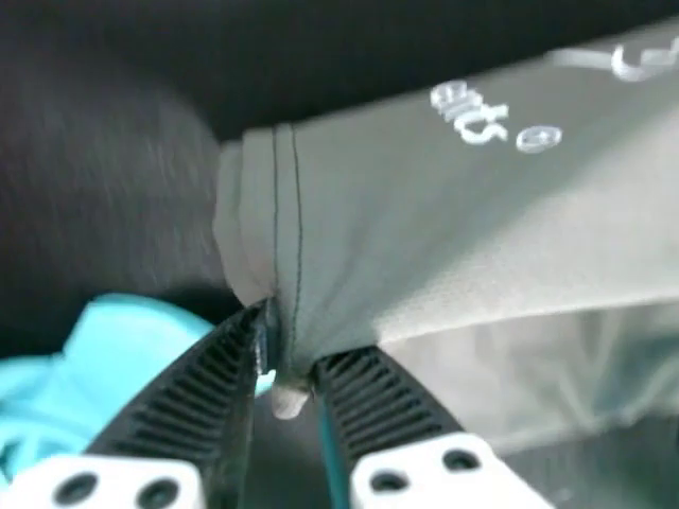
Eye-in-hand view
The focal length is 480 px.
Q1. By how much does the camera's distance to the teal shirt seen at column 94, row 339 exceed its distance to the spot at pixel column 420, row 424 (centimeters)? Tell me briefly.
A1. The gap is 12.2 cm.

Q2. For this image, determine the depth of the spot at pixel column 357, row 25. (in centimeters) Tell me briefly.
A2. Approximately 17.5 cm.

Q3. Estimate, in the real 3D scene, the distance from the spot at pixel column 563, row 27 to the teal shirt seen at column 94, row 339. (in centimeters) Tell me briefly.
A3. Roughly 22.1 cm in a straight line.

